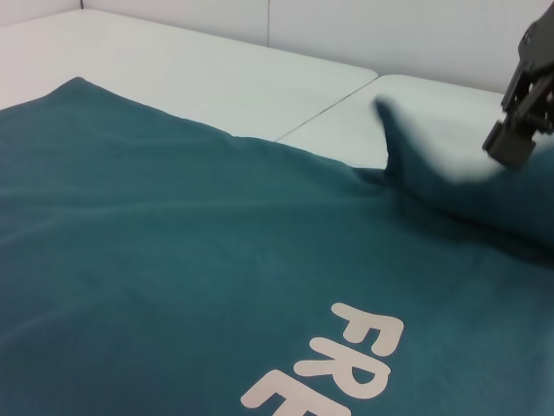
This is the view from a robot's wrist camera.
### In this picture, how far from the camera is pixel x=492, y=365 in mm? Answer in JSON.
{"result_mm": 336}

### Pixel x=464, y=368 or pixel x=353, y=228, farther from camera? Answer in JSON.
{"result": "pixel x=353, y=228"}

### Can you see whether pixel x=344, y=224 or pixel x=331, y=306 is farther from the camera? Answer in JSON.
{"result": "pixel x=344, y=224"}

